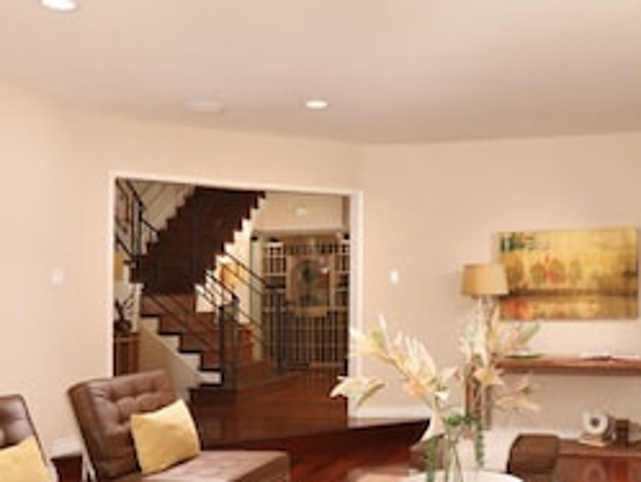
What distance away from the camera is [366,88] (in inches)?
203

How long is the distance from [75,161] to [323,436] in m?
3.00

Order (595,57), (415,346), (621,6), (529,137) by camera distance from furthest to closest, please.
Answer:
1. (529,137)
2. (595,57)
3. (621,6)
4. (415,346)

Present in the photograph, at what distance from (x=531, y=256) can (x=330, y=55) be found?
2968mm

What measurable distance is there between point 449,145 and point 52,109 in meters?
3.26

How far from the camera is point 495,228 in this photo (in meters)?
6.68

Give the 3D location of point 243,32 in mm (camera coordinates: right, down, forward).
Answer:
(-379, -1061, 4133)

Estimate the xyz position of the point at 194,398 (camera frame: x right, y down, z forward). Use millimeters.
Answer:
(-1383, 1784, 8461)

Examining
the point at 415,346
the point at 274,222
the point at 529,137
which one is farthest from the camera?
the point at 274,222

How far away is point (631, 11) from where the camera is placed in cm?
367

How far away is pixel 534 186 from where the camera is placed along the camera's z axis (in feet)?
21.6

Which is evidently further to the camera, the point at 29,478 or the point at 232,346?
the point at 232,346

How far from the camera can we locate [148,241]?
31.7 feet

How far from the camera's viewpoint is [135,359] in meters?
8.01

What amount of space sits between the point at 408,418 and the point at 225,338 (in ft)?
9.20

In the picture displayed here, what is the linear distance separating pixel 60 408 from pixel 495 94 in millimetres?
3795

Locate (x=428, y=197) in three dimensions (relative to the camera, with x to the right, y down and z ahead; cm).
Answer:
(101, -38, 688)

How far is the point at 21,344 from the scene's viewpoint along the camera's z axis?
5.23 m

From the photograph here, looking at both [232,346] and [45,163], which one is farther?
[232,346]

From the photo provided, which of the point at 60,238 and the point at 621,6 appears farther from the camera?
the point at 60,238

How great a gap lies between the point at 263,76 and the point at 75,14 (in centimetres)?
124

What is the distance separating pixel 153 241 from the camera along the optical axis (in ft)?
31.6

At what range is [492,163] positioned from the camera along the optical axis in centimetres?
673
